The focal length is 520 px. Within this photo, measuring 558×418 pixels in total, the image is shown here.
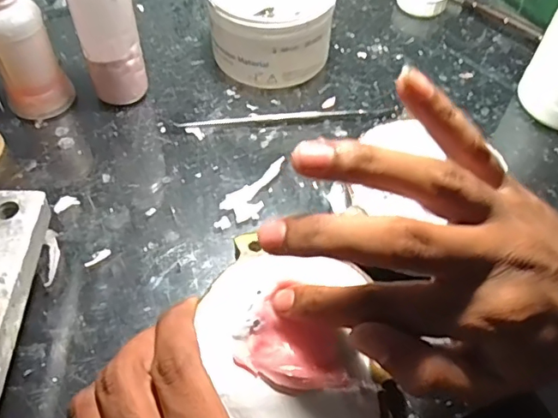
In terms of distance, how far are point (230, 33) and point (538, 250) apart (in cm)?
25.3

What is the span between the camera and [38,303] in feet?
0.914

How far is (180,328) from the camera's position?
0.218 meters

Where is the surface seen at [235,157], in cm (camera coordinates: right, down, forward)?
(-2.9, -3.5, 35.0)

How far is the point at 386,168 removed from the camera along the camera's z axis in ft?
0.601

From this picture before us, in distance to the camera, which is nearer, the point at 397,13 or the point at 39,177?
the point at 39,177

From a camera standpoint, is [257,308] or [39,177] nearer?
[257,308]

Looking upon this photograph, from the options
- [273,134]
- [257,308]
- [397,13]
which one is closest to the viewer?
[257,308]

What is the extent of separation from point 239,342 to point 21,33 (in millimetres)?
230

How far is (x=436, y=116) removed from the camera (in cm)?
19.2

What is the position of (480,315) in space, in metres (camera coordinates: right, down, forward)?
(0.074, 0.039, 0.189)

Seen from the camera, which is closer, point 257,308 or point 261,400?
point 261,400

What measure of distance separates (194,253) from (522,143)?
0.246m

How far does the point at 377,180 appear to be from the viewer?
0.185m

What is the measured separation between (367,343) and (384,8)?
359mm

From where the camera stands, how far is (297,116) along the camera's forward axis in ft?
1.223

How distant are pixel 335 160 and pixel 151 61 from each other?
0.271 metres

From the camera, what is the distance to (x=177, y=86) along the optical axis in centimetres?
39.1

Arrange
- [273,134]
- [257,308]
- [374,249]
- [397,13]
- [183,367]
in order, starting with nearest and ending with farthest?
1. [374,249]
2. [183,367]
3. [257,308]
4. [273,134]
5. [397,13]

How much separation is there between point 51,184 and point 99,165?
0.031 meters

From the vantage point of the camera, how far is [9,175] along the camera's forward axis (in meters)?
0.332

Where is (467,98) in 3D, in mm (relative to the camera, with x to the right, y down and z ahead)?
(146, -86, 399)

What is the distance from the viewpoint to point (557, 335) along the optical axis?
197 mm
